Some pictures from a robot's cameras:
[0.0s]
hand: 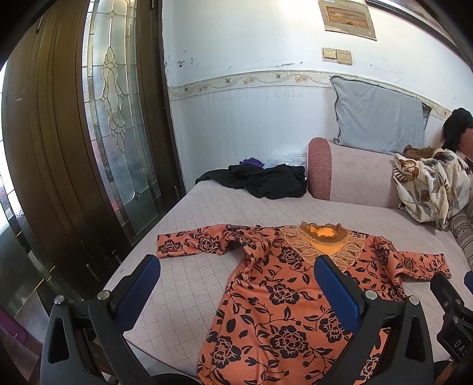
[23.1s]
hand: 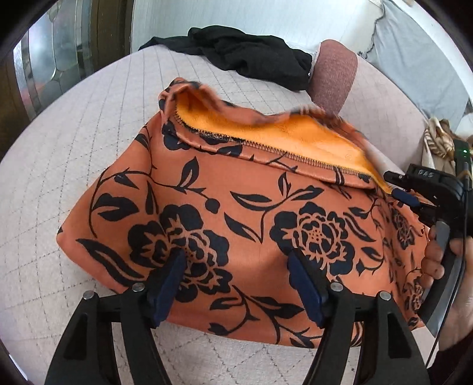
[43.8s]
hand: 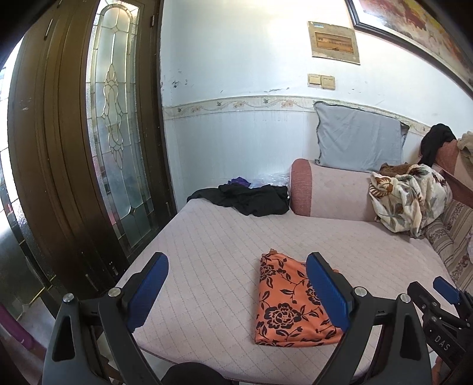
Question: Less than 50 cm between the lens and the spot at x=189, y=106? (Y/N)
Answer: N

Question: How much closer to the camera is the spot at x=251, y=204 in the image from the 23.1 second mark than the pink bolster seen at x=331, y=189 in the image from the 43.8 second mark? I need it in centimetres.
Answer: 67.4

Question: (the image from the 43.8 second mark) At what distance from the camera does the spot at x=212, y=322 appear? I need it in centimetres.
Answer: 37.3

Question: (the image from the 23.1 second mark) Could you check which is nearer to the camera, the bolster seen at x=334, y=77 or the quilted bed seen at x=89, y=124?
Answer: quilted bed

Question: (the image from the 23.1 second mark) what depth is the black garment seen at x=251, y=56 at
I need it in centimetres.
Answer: 29.3

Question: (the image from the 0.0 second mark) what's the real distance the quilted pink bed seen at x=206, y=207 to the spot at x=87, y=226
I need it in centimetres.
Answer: 56.9

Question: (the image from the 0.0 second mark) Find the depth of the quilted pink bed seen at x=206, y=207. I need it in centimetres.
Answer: 72.4

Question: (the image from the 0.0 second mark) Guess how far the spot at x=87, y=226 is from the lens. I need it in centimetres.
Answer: 60.6

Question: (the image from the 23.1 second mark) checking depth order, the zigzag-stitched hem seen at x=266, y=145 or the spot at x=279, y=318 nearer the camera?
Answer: spot at x=279, y=318

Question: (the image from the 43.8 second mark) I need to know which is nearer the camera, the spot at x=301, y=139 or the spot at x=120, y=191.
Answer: spot at x=120, y=191

